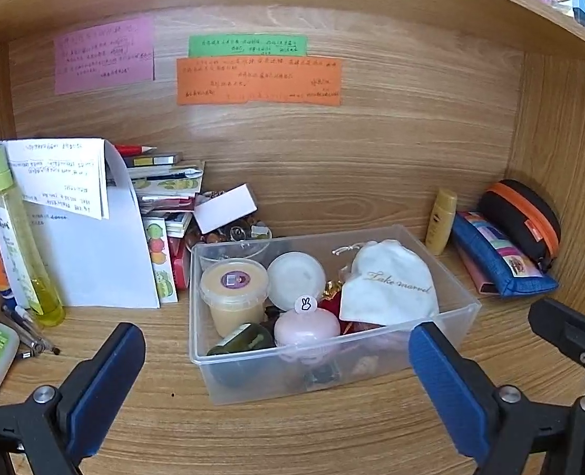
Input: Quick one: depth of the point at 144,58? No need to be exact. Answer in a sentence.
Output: The point at 144,58 has a depth from the camera of 0.32 m.
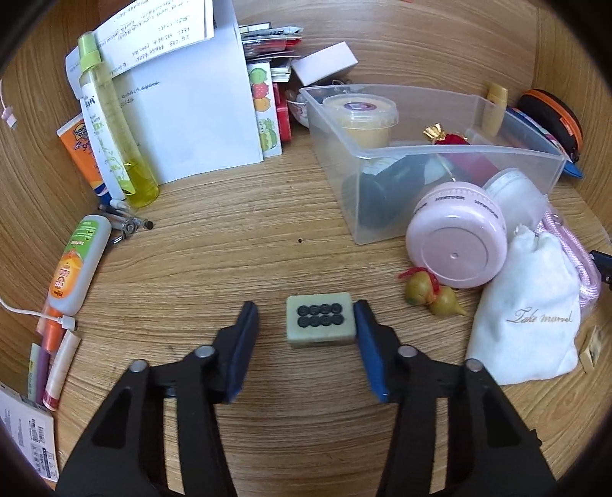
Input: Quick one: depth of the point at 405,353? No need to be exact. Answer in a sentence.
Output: The point at 405,353 has a depth from the camera of 0.07 m.
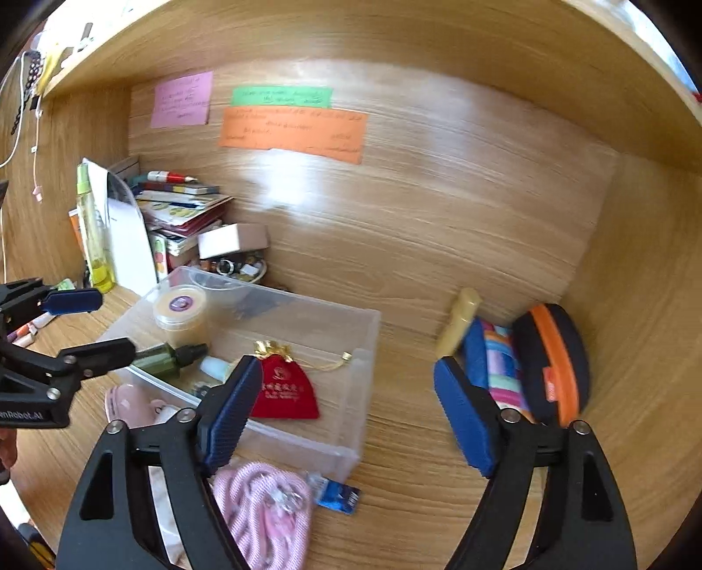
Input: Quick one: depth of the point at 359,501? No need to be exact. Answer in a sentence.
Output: The point at 359,501 has a depth from the camera of 0.18 m.
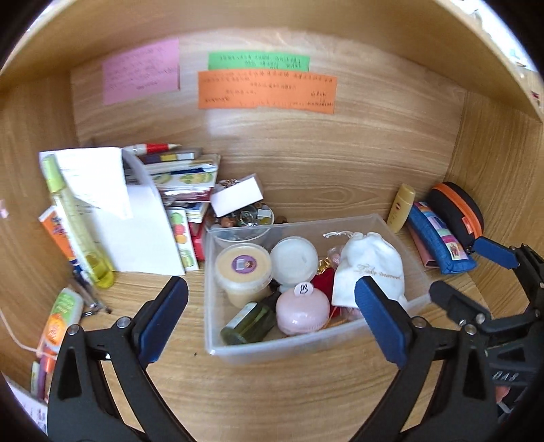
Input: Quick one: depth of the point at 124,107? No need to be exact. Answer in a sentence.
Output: The point at 124,107 has a depth from the camera of 0.24 m.
